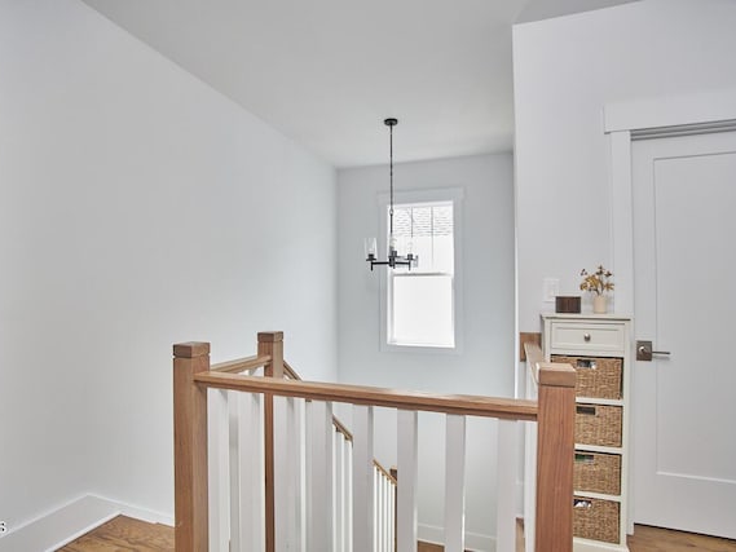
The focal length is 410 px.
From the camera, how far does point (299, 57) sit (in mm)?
2518

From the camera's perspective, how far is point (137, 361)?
2311mm

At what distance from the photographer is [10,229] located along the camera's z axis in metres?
1.75

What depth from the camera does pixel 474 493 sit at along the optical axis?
13.8 feet

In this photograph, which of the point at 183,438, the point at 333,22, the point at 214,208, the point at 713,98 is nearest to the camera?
the point at 183,438

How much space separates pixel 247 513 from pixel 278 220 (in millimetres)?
2696

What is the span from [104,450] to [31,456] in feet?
1.15

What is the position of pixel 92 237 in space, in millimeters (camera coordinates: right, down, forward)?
(-1393, -196, 2101)

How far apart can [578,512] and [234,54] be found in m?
3.02

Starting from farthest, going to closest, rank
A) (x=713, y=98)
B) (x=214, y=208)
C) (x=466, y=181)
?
(x=466, y=181) > (x=214, y=208) > (x=713, y=98)

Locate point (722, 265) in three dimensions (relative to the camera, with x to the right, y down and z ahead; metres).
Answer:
(1.65, -0.05, 1.87)

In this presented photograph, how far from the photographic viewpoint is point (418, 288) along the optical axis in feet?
15.3

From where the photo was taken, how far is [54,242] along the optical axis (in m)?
1.92

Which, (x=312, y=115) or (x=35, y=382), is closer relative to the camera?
(x=35, y=382)

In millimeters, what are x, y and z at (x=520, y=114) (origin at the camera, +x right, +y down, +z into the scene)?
(795, -840, 2109)

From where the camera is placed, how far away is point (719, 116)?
183 centimetres

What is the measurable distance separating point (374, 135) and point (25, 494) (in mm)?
3390

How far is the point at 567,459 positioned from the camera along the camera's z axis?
1024 millimetres

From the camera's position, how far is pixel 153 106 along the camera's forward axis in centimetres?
245

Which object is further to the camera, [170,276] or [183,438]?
[170,276]

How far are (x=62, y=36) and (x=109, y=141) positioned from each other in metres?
0.48

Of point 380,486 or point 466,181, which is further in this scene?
point 466,181

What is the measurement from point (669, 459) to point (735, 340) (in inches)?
25.1
